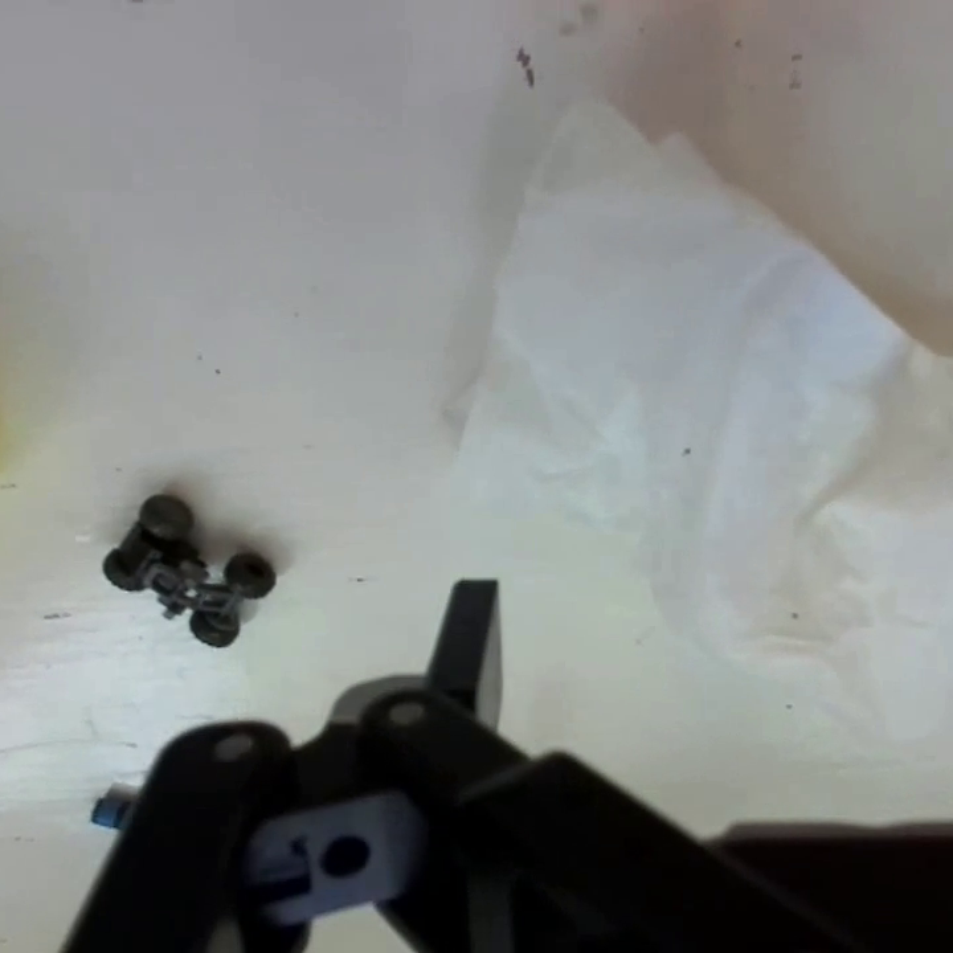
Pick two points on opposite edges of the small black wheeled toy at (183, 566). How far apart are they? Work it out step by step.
Real span: about 3.5 cm
Edge pixels: (129, 529), (242, 607)
Span in the image = sqrt((242 - 129)^2 + (607 - 529)^2) = 137 px
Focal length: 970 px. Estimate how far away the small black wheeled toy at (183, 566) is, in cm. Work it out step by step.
Distance = focal length * real span / span in the image = 970 * 3.5 / 137 = 24.8 cm
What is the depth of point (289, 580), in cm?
26.8
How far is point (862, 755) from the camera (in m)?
0.28
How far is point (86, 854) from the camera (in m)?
0.30
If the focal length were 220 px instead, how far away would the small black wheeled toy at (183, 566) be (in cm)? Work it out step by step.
Distance = focal length * real span / span in the image = 220 * 3.5 / 137 = 5.6 cm
